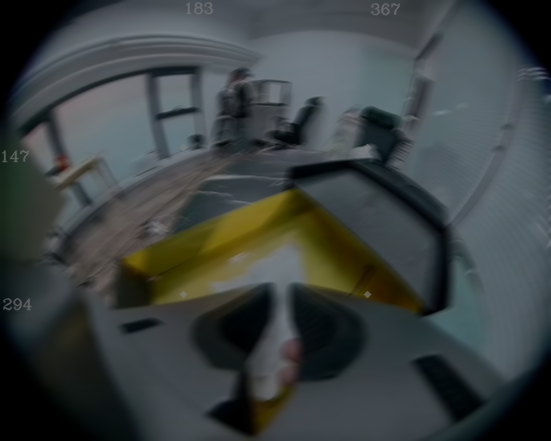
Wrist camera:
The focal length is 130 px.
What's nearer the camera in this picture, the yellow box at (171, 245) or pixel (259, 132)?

The yellow box at (171, 245)

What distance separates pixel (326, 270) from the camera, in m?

0.14 m

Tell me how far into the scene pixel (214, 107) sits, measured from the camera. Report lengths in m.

2.06 m

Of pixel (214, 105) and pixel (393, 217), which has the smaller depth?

Pixel (393, 217)

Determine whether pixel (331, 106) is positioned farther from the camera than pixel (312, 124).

No

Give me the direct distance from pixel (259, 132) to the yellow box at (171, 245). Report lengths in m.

3.37 m

